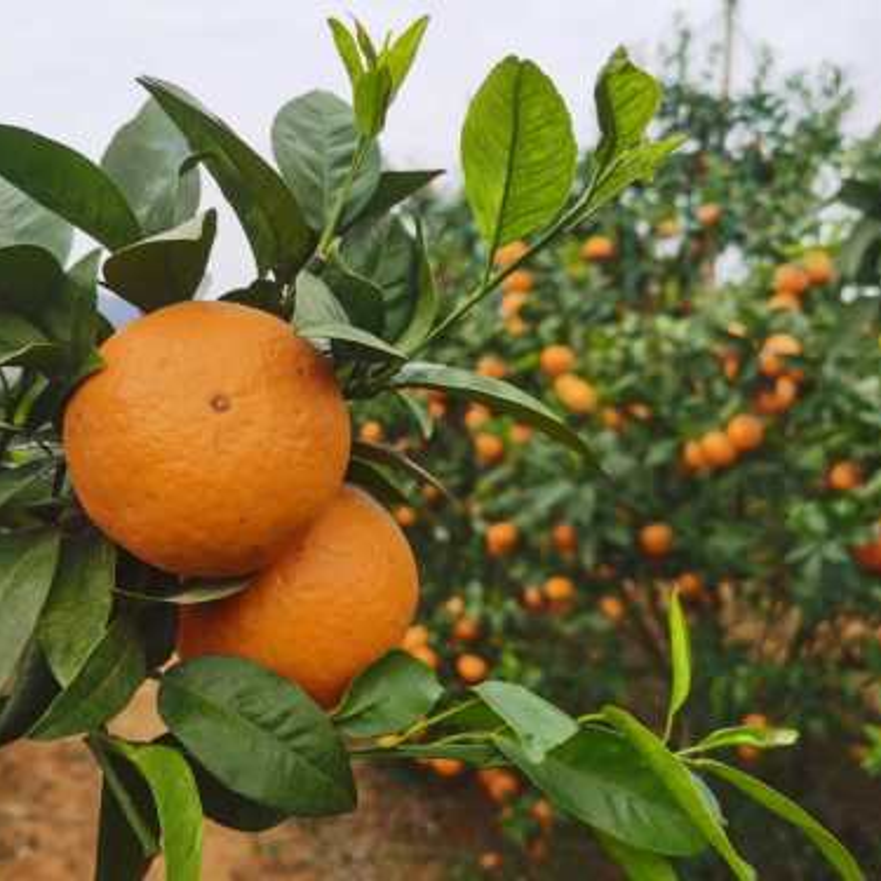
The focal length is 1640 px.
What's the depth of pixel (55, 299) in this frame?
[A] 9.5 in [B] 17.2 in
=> [B] 17.2 in
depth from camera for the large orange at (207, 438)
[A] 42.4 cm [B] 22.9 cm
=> [A] 42.4 cm
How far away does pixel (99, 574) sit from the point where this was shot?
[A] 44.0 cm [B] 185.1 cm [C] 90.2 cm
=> [A] 44.0 cm
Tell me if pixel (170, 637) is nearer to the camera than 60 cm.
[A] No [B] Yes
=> [B] Yes
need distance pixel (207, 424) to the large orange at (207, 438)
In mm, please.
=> 4 mm
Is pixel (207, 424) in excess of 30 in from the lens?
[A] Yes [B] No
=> [B] No
